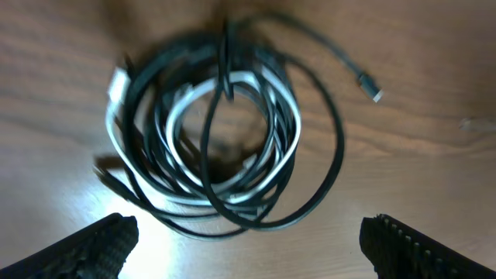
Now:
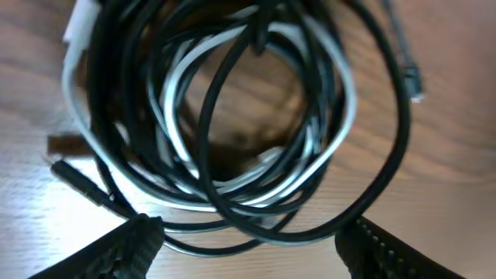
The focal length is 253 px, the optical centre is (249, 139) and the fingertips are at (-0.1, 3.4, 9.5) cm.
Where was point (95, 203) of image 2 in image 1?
[125, 200]
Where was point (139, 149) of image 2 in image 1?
[153, 163]
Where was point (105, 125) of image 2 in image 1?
[131, 149]
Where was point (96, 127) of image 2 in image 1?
[126, 151]
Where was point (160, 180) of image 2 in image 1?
[168, 183]
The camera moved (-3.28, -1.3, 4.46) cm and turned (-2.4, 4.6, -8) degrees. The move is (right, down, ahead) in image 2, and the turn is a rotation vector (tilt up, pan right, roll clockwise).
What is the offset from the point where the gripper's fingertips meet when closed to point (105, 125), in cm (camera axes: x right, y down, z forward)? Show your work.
In image 1: (131, 149)
Lens distortion: small
Corrected for the turn = (131, 149) rotated by (2.4, -4.6, 8) degrees = (106, 120)
Disparity in y = 120 - 125 = -5 px, too small to triangulate
Depth by eye: about 10.0 cm
Right of the camera = (x - centre x) * depth / focal length = (105 - 249) * 10.0 / 253 = -5.7 cm
Down from the camera = (y - centre y) * depth / focal length = (125 - 139) * 10.0 / 253 = -0.6 cm
From the fingertips = (right, down, depth) - fingertips = (-5.7, -0.6, 10.0) - (-0.1, 3.4, 9.5) = (-5.6, -4.0, 0.5) cm
Between the fingers? no
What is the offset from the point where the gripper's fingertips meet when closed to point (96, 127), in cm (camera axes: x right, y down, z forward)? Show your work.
In image 1: (126, 151)
Lens distortion: too large to triangulate
Depth by eye: about 9.8 cm
Right of the camera = (x - centre x) * depth / focal length = (96 - 249) * 9.8 / 253 = -5.9 cm
Down from the camera = (y - centre y) * depth / focal length = (127 - 139) * 9.8 / 253 = -0.5 cm
From the fingertips = (right, down, depth) - fingertips = (-5.9, -0.5, 9.8) - (-0.1, 3.4, 9.5) = (-5.8, -3.9, 0.3) cm
Between the fingers? no
